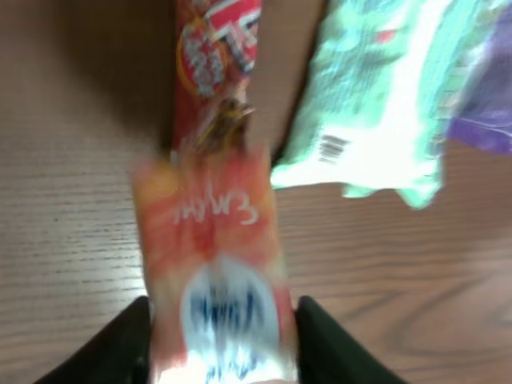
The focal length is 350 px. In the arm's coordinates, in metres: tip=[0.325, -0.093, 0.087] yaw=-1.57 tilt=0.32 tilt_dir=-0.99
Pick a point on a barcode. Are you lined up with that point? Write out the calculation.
Barcode: at (333, 144)
Where the gripper would land: (217, 315)
Offset right in the picture: about 0.073 m
Offset up in the picture: about 0.036 m
Picture right, in the arm's axes = (cos(yaw), sin(yaw)) = (cos(-1.57), sin(-1.57)) = (0.001, -1.000)
Picture up, in the arm's axes = (-sin(yaw), cos(yaw)) = (1.000, 0.001)
Move = offset right * picture right + offset up * picture up = 0.073 * (0.001, -1.000) + 0.036 * (1.000, 0.001) = (0.036, -0.073) m
Target = tip + move = (0.325, -0.093) + (0.036, -0.073) = (0.361, -0.166) m
Length of the move = sqrt(0.036^2 + (-0.073)^2) = 0.081 m
Lined up (within 0.02 m)? 0.081 >= 0.02, so no
